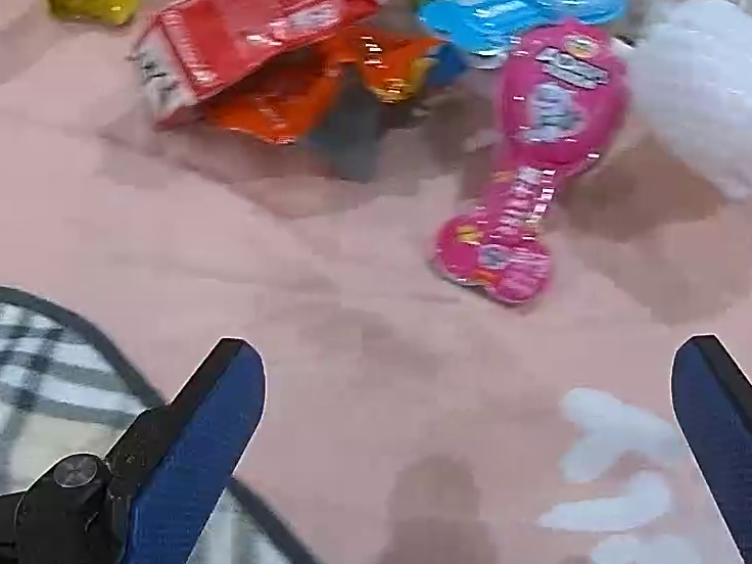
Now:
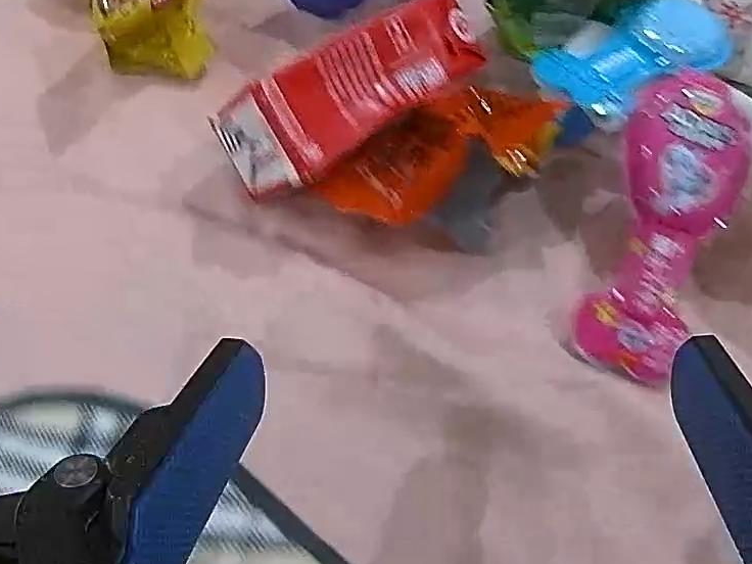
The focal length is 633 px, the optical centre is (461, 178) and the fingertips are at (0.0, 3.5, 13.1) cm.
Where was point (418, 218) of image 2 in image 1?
[299, 141]
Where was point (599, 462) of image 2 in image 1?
[456, 374]
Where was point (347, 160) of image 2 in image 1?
[240, 89]
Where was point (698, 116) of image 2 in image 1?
[573, 59]
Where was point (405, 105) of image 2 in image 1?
[297, 42]
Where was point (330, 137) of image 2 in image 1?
[222, 64]
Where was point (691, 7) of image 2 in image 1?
out of view
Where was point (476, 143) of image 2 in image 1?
[350, 71]
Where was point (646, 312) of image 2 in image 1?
[508, 234]
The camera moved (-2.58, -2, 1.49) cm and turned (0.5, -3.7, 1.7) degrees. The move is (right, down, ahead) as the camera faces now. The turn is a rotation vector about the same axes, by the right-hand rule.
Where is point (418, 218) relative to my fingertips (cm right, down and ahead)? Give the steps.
Same point in image 1: (299, 141)
Lens distortion: small
With the camera's turn undone = (299, 141) rotated by (-0.5, 3.7, -1.7) degrees = (341, 151)
Shift in x = 341 − 418 = -77 px
Pixels from centre = 341 − 461 = -120 px
Depth = (focal length × move right − pixels from centre × move ahead) ÷ shift = (633 × (-2.58) − (-120) × 1.49) ÷ (-77) = (-1633.14 − (-178.8)) ÷ (-77) = -1454.34 ÷ (-77) = 18.9 cm
Right of the camera = (x − centre x) × depth ÷ focal length = (418 − 461) × 18.9 ÷ 633 = -1.3 cm
Down from the camera = (y − centre y) × depth ÷ focal length = (218 − 178) × 18.9 ÷ 633 = 1.2 cm
Offset = (right, down, depth) − fingertips = (-1.3, 1.2, 18.9) − (0.0, 3.5, 13.1) = (-1.3, -2.3, 5.8) cm
Is that point where the fingertips would close? no
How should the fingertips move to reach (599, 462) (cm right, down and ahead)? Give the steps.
Same point in image 1: (456, 374)
Lens distortion: too large to triangulate
Estimated depth ≈ 15.0 cm
Right of the camera ≈ 3.6 cm
Down from the camera ≈ 7.4 cm
Offset = (right, down, depth) − fingertips = (3.6, 7.4, 15.0) − (0.0, 3.5, 13.1) = (3.6, 3.9, 1.9) cm
Is that point where the fingertips would close? no
